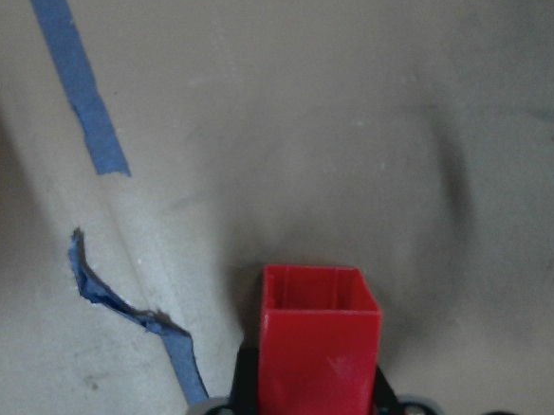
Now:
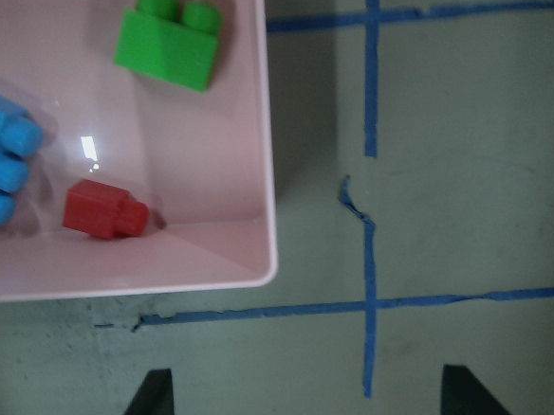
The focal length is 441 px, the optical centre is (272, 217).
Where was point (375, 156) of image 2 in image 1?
[125, 170]
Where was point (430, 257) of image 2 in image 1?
hidden
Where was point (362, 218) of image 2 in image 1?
[153, 325]
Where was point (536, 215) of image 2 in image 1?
out of view
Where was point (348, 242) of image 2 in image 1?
[140, 384]
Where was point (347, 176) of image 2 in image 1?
[76, 234]
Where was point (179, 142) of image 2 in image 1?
out of view
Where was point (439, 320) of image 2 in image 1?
out of view
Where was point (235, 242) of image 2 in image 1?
out of view
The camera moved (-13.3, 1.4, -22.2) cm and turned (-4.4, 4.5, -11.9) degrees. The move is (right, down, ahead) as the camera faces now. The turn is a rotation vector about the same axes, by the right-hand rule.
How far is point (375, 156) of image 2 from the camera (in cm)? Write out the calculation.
Match in image 1: (125, 170)
Lens distortion: small
Without the rotation = (125, 170) rotated by (4.4, -4.5, 11.9) degrees = (100, 99)
Shift in x = 100 - 375 = -275 px
Pixels from centre = 100 - 272 = -172 px
Depth = (focal length × move right - pixels from centre × move ahead) / shift = (441 × (-13.3) - (-172) × (-22.2)) / (-275) = (-5865.3 - 3818.4) / (-275) = -9683.7 / (-275) = 35.2 cm
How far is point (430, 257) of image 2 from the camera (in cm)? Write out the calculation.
Match in image 1: hidden, so can't triangulate
Depth ≈ 38.0 cm
